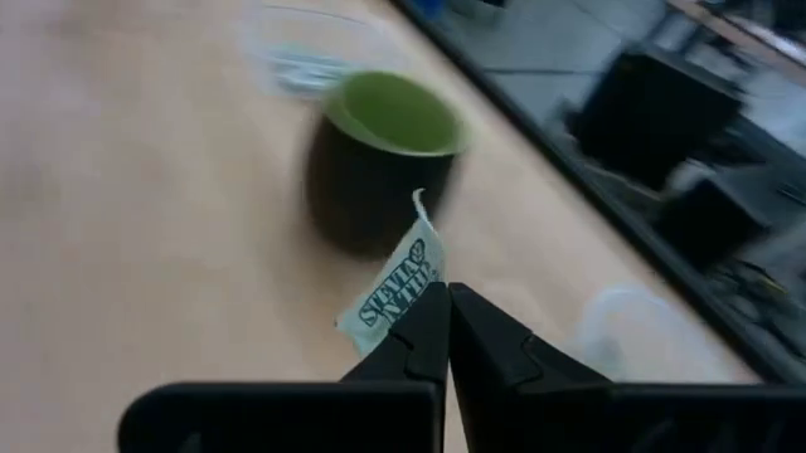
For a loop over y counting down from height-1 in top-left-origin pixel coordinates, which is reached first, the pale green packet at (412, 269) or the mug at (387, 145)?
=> the pale green packet
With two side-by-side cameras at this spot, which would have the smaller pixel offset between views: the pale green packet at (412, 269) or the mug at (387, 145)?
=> the mug
